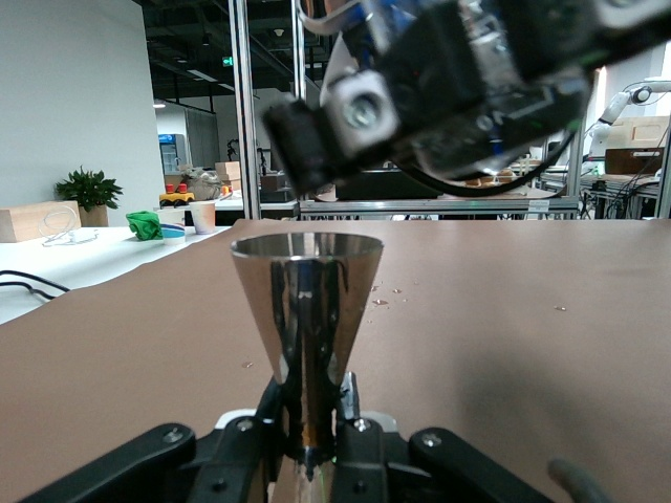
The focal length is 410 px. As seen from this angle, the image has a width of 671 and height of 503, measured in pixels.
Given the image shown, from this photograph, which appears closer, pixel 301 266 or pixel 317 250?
pixel 301 266

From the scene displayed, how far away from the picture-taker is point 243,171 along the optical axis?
1.23 metres

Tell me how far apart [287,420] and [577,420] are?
0.815 ft

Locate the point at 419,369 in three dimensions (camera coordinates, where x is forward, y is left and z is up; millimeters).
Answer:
(361, -72, -101)

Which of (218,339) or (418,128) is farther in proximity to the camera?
(218,339)

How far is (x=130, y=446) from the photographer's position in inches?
4.18

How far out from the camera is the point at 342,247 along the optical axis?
140mm

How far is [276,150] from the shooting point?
0.18 metres

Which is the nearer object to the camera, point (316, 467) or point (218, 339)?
point (316, 467)

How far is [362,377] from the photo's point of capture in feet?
1.15

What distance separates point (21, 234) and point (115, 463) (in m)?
1.33

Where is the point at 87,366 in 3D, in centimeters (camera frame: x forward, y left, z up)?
(38.3, 23.9, -10.5)

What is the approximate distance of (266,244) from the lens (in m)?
0.14

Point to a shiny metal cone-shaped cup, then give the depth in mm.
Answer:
(305,300), 109 mm

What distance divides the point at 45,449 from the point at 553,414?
1.161 feet

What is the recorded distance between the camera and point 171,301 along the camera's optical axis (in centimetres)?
56.0

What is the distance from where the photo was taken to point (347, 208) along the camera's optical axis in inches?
69.43

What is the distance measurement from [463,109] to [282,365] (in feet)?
0.38
